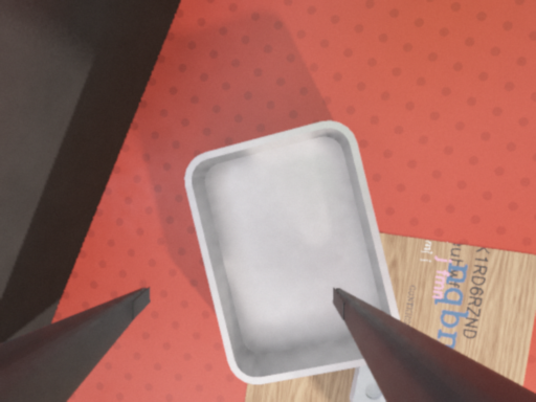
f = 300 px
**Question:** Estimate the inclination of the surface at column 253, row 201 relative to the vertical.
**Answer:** 90 degrees

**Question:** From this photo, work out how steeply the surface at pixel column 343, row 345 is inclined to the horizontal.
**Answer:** 90 degrees

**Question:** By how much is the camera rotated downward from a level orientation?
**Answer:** 84 degrees

